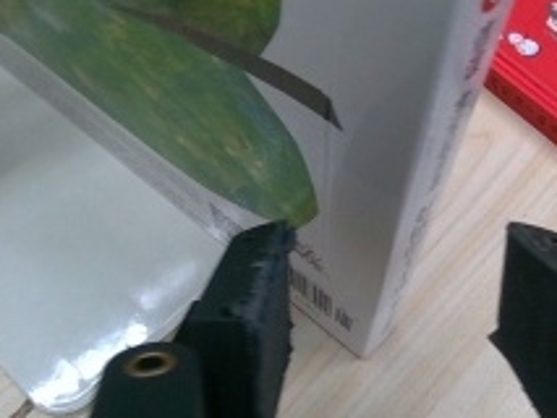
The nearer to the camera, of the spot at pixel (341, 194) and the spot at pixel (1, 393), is the spot at pixel (341, 194).
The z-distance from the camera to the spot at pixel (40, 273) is 0.175 metres.
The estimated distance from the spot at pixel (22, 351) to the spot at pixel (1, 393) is 0.011 metres.
